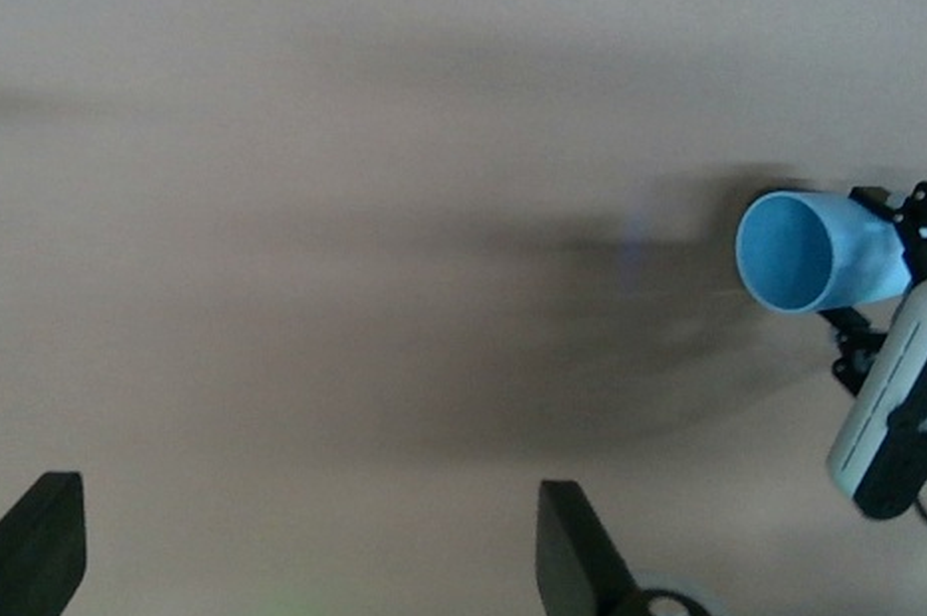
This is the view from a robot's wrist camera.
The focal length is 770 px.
- what in-plane offset gets the end effector aligned with the cup at [812, 253] in the wrist cam view
In inches, please.
- That's 11.6 inches to the right and 0.8 inches up.
- Report the distance the cup at [812, 253] lies ahead of the fingertips along the gripper's heading. In inches, please.
- About 12.7 inches, forward only.
